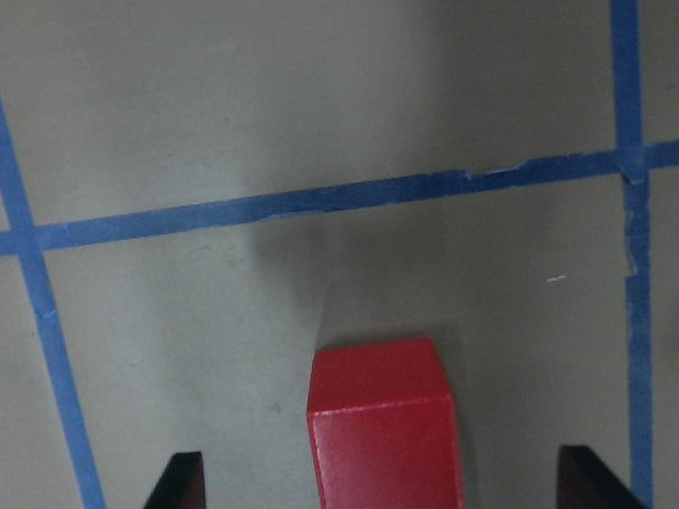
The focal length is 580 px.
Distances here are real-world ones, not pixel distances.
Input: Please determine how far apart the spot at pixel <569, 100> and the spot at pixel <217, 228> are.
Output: 14.0 centimeters
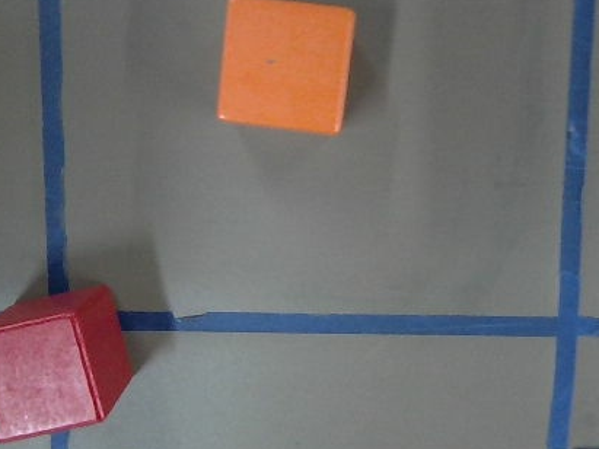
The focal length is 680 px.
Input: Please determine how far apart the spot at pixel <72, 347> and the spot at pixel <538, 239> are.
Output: 21.5 centimeters
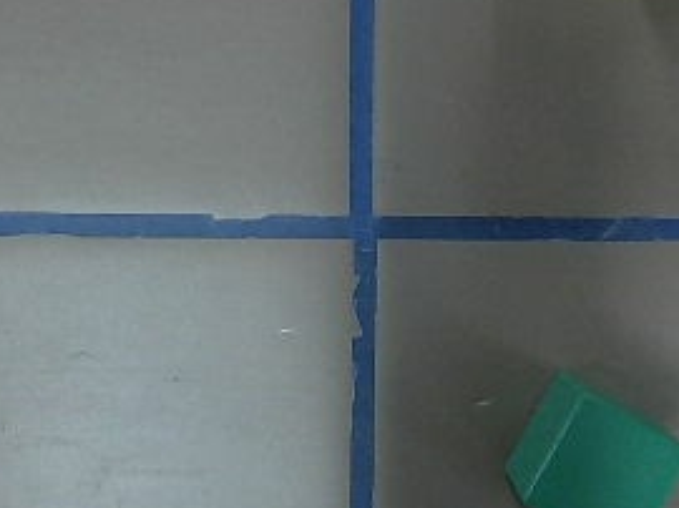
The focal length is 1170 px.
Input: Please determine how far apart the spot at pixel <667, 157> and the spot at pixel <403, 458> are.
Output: 16.8 centimeters
